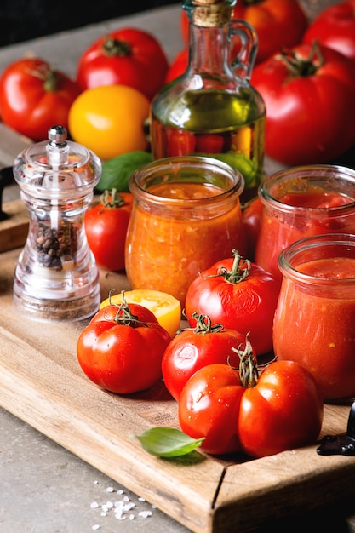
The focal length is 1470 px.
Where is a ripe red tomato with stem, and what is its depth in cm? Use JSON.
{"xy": [251, 407], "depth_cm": 82.7}
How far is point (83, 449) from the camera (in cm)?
86.6
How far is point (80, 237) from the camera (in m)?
0.988
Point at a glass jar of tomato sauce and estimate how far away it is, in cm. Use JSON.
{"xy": [181, 222], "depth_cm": 95.5}
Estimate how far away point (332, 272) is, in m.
0.888
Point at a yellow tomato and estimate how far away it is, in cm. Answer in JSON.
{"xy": [110, 120], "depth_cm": 120.2}
